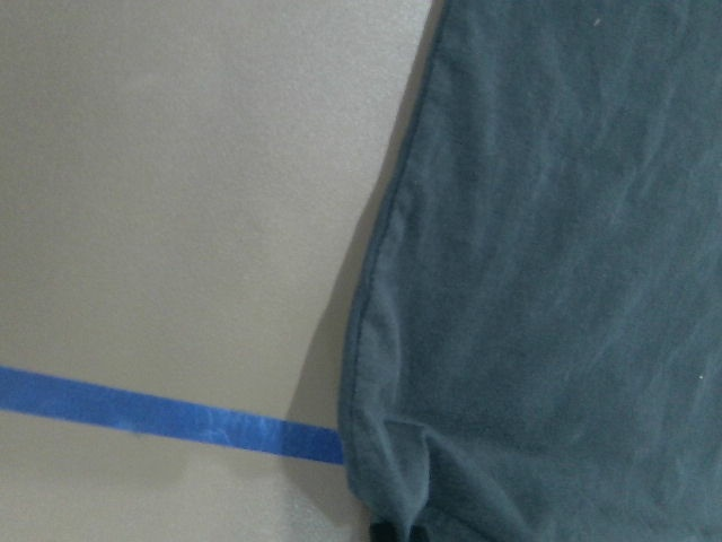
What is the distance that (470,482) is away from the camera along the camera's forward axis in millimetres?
166

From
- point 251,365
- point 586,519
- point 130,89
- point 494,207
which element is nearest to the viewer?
point 130,89

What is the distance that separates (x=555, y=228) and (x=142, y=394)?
135 millimetres

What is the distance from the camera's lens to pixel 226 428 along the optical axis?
0.465 ft

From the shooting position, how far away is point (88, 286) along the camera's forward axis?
124 millimetres

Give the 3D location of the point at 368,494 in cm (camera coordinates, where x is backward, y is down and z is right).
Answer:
(-15.1, 6.3, 0.2)

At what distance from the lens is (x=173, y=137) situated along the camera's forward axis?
0.417 feet

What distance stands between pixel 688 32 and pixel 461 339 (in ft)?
0.45

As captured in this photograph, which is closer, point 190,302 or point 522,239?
point 190,302

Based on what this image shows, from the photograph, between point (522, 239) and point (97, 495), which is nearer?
point (97, 495)

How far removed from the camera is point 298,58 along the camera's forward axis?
0.446ft

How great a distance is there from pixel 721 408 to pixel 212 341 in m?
0.22

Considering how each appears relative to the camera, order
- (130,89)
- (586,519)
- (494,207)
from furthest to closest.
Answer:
(586,519), (494,207), (130,89)

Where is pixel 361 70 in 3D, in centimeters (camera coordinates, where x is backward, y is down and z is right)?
(-14.3, -5.5, 0.0)

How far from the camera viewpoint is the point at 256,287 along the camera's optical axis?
0.14 meters

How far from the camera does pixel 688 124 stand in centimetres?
19.2

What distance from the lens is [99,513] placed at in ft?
0.43

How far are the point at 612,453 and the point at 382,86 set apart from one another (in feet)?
0.53

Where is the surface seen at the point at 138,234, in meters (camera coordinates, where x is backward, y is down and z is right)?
(-0.127, -0.010, -0.054)

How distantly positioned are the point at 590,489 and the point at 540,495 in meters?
0.03

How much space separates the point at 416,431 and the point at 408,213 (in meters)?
0.07

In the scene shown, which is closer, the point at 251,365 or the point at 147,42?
the point at 147,42

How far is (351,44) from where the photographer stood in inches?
5.55
